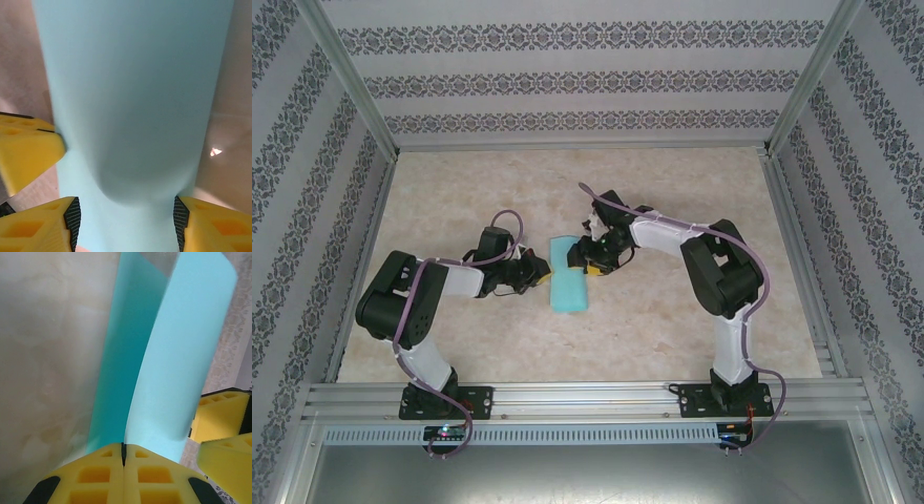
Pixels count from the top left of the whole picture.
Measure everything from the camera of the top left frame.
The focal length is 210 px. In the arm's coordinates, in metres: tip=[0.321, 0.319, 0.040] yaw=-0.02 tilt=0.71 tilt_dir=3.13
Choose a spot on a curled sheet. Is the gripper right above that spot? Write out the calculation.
Curled sheet: at (136, 94)
Going straight down, the gripper lands at: (157, 178)
Error right in the picture ≈ -0.016 m
Error up in the picture ≈ 0.044 m
Picture right, in the arm's axes = (cos(yaw), sin(yaw)) = (cos(-0.02), sin(-0.02)) = (1.000, -0.020)
Picture up, in the arm's axes = (-sin(yaw), cos(yaw)) = (0.020, 1.000)
Move = error right × picture right + error up × picture up = -0.016 × (1.000, -0.020) + 0.044 × (0.020, 1.000) = (-0.015, 0.044) m
Goal = tip + move = (0.321, 0.319) + (-0.015, 0.044) = (0.306, 0.363) m
Distance to move = √((-0.015)² + 0.044²) = 0.046 m
Lined up (within 0.02 m)? 0.046 ≥ 0.02, so no
